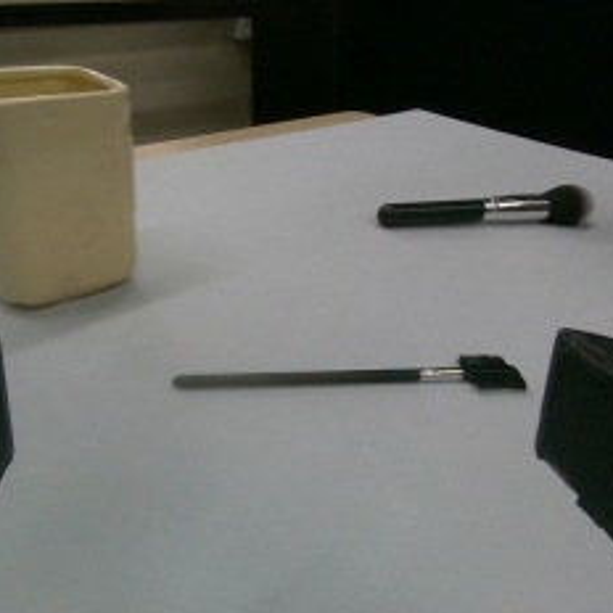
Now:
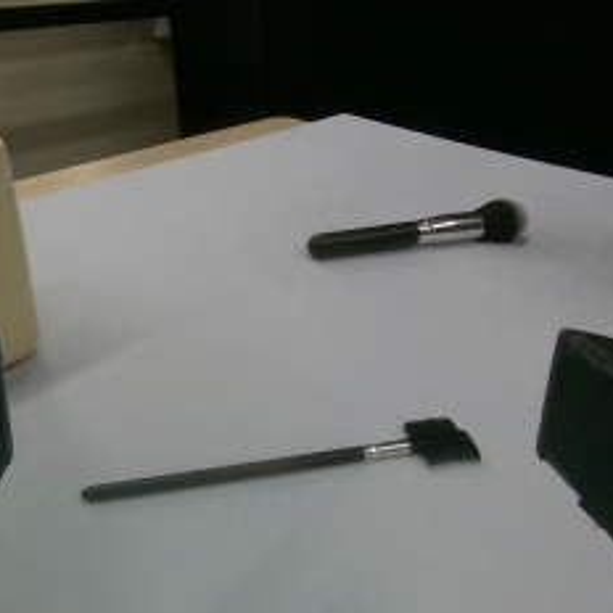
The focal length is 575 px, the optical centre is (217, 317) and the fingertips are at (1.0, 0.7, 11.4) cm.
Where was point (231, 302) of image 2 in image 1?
[304, 255]
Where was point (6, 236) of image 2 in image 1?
[122, 169]
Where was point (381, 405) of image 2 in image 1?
[437, 340]
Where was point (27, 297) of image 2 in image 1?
[131, 227]
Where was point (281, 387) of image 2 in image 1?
[347, 320]
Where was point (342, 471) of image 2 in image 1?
[399, 387]
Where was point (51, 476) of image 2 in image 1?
[147, 368]
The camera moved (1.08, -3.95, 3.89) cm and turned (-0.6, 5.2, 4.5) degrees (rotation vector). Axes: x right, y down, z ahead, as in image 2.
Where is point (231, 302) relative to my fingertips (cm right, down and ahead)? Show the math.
Match in image 1: (304, 255)
Lens distortion: small
Corrected for the turn = (304, 255) rotated by (0.6, -5.2, -4.5) degrees = (246, 245)
Parallax in y = 245 - 302 = -57 px
Pixels from centre = 245 - 317 = -72 px
Depth = (focal length * move down - pixels from centre * move ahead) / parallax = (575 * (-3.95) - (-72) * 3.89) / (-57) = (-2271.25 - (-280.08)) / (-57) = -1991.17 / (-57) = 34.9 cm
Right of the camera = (x - centre x) * depth / focal length = (231 - 217) * 34.9 / 575 = 0.8 cm
Down from the camera = (y - centre y) * depth / focal length = (302 - 317) * 34.9 / 575 = -0.9 cm
From the fingertips = (right, down, depth) - fingertips = (0.8, -0.9, 34.9) - (1.0, 0.7, 11.4) = (-0.2, -1.6, 23.5) cm
Would closing now pinch that exact spot? no
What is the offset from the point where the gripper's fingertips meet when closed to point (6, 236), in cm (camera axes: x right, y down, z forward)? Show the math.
Match in image 1: (122, 169)
Lens distortion: small
Corrected for the turn = (122, 169) rotated by (0.6, -5.2, -4.5) degrees = (55, 170)
Parallax in y = 170 - 236 = -66 px
Pixels from centre = 170 - 317 = -147 px
Depth = (focal length * move down - pixels from centre * move ahead) / parallax = (575 * (-3.95) - (-147) * 3.89) / (-66) = (-2271.25 - (-571.83)) / (-66) = -1699.42 / (-66) = 25.7 cm
Right of the camera = (x - centre x) * depth / focal length = (6 - 217) * 25.7 / 575 = -9.4 cm
Down from the camera = (y - centre y) * depth / focal length = (236 - 317) * 25.7 / 575 = -3.6 cm
From the fingertips = (right, down, depth) - fingertips = (-9.4, -3.6, 25.7) - (1.0, 0.7, 11.4) = (-10.4, -4.3, 14.3) cm
Would closing now pinch that exact spot? no
